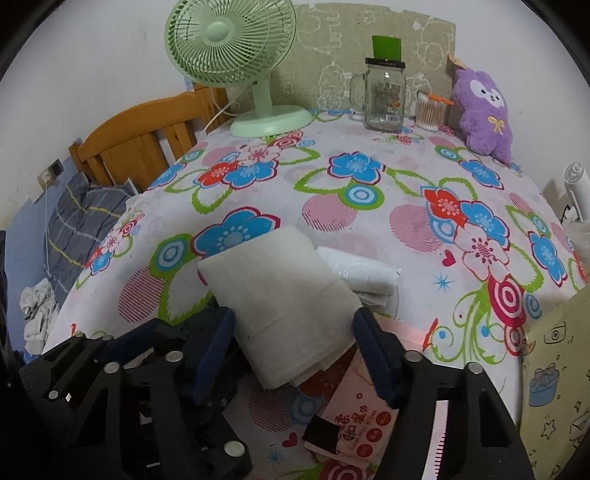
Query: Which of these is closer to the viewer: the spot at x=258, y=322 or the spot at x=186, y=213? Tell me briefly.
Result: The spot at x=258, y=322, I think.
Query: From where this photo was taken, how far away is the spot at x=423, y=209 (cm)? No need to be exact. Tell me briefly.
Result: 20 cm, roughly.
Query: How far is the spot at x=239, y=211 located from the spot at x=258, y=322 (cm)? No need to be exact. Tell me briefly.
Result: approx 15 cm
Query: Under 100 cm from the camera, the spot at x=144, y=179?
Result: Yes.
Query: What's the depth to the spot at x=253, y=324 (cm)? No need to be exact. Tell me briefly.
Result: 11 cm or so.
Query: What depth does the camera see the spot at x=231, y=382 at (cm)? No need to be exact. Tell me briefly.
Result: Close to 10 cm.
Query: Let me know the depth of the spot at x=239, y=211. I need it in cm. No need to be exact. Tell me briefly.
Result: 23 cm from the camera.
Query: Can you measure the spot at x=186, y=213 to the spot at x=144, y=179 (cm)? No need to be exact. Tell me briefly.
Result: Somewhere around 69 cm.
